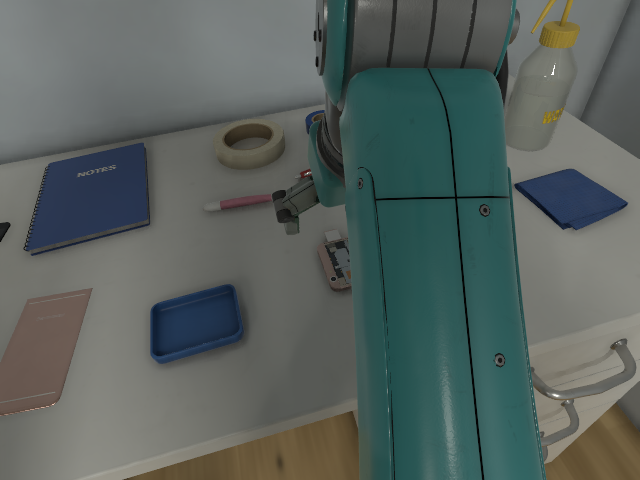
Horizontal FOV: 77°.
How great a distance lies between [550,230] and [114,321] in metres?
0.511

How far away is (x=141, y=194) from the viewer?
0.568 metres

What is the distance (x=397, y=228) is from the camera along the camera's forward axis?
0.134 meters

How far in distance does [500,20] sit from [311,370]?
314 mm

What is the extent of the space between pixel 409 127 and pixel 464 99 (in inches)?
0.96

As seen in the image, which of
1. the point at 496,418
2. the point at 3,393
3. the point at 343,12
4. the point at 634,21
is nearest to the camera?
the point at 496,418

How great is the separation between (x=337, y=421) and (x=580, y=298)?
2.638 ft

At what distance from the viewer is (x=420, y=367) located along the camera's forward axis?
12.5 centimetres

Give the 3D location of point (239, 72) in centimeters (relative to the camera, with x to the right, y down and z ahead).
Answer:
(-13.6, -28.4, 67.8)

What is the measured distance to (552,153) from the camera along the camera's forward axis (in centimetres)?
59.4

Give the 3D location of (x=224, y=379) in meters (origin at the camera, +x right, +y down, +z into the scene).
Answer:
(-0.089, 0.130, 0.374)

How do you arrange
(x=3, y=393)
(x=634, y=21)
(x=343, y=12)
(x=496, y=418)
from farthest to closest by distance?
1. (x=634, y=21)
2. (x=3, y=393)
3. (x=343, y=12)
4. (x=496, y=418)

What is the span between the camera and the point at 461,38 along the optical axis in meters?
0.152

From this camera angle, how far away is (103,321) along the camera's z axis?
1.412 ft

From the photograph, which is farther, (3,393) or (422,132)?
(3,393)

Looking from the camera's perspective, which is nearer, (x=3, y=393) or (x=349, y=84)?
(x=349, y=84)

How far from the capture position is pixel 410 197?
13.3 centimetres

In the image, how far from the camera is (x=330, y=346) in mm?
392

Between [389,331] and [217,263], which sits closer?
[389,331]

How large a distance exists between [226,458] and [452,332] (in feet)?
3.507

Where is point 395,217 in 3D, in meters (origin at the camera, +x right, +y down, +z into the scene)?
(0.025, -0.008, 0.134)

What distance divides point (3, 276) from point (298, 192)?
40.9 cm

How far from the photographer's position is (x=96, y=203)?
56.0 cm
